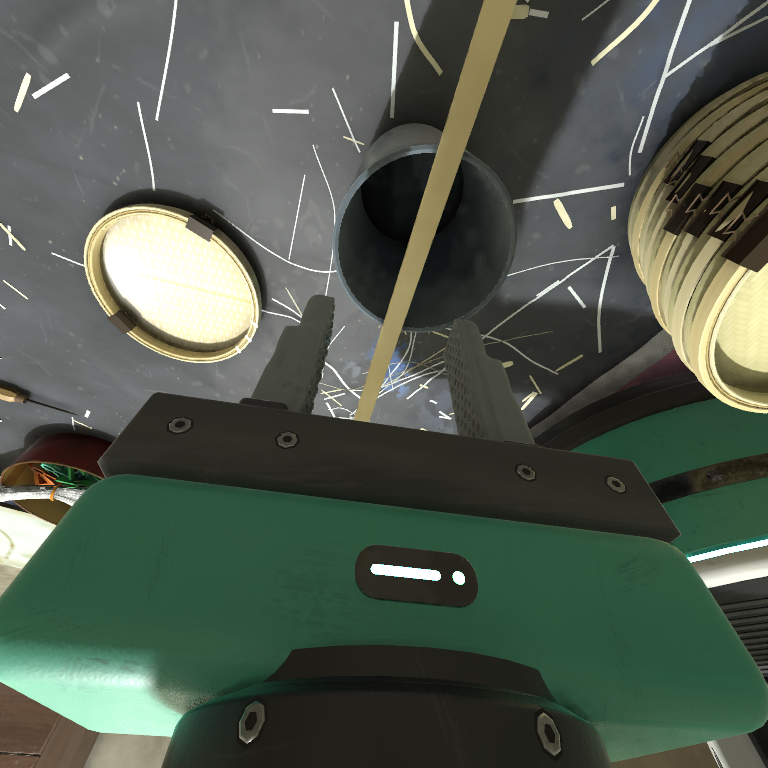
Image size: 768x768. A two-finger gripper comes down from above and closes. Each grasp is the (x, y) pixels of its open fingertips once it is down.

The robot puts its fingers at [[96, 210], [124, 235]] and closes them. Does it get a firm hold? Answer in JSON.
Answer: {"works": true}

